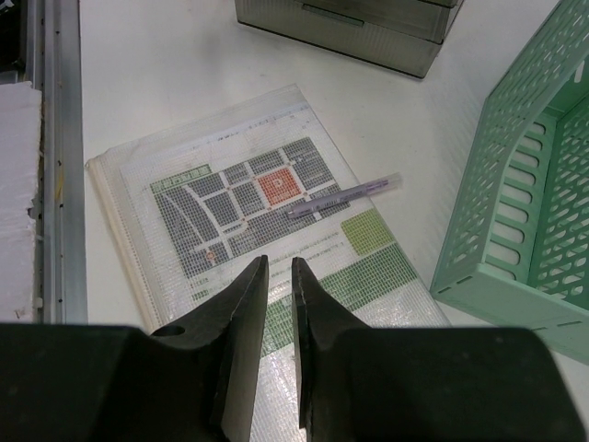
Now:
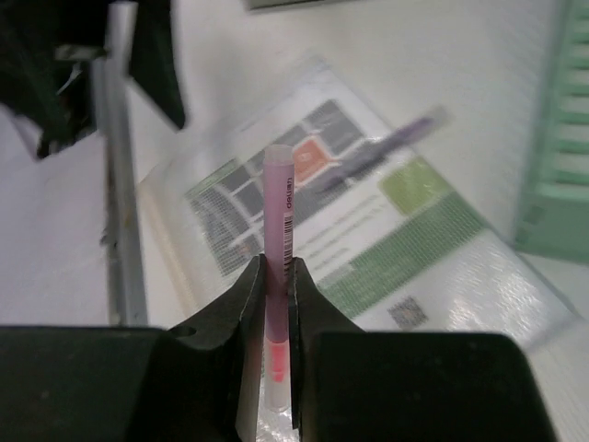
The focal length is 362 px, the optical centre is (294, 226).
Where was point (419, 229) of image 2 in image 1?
[368, 269]
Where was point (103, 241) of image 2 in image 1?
[30, 212]
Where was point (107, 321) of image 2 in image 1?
[31, 306]
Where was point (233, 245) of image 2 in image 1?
[200, 249]
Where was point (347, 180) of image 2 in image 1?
[315, 214]
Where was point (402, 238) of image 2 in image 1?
[355, 273]
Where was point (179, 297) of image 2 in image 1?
[133, 292]
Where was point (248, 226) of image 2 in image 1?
[218, 234]
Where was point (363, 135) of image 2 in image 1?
[333, 179]
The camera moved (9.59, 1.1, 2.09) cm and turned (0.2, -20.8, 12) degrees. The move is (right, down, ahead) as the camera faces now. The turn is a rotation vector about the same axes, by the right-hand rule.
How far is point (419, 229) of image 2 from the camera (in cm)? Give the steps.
In image 1: (368, 269)
Lens distortion: small
Corrected for the turn = (368, 269) rotated by (-0.2, 20.8, -12) degrees = (532, 243)
Parallax in x = 532 − 419 = 113 px
Pixels from centre = 532 − 294 = 238 px
Depth = (focal length × move right − pixels from centre × move ahead) ÷ parallax = (362 × 9.59 − 238 × 2.09) ÷ 113 = (3471.58 − 497.42) ÷ 113 = 2974.16 ÷ 113 = 26.3 cm
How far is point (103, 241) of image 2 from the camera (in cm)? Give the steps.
In image 1: (30, 212)
Lens distortion: small
Corrected for the turn = (30, 212) rotated by (-0.2, 20.8, -12) degrees = (197, 249)
Parallax in x = 197 − 103 = 94 px
Pixels from centre = 197 − 294 = -97 px
Depth = (focal length × move right − pixels from centre × move ahead) ÷ parallax = (362 × 9.59 − (-97) × 2.09) ÷ 94 = (3471.58 − (-202.73)) ÷ 94 = 3674.31 ÷ 94 = 39.1 cm
